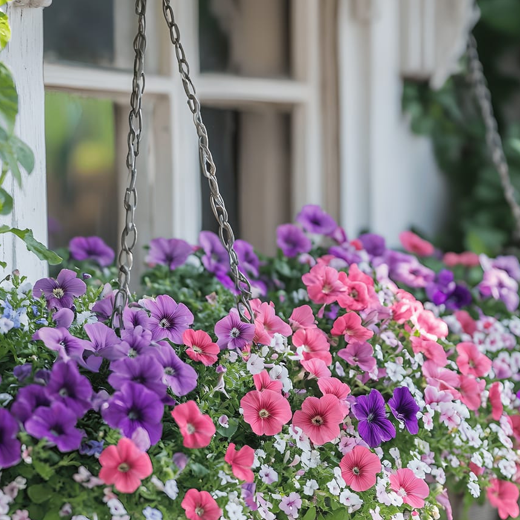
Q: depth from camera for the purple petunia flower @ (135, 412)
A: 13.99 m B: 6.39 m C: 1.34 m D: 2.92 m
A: C
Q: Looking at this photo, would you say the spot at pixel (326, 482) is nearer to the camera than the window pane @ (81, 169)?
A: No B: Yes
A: B
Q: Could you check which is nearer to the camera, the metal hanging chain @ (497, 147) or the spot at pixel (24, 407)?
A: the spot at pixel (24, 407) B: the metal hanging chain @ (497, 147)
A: A
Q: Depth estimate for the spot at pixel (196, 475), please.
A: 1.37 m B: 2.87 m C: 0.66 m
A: A
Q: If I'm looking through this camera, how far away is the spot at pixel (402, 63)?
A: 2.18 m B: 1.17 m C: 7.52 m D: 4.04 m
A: A
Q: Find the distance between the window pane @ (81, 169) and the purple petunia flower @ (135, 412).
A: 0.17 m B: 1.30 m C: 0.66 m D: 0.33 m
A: C
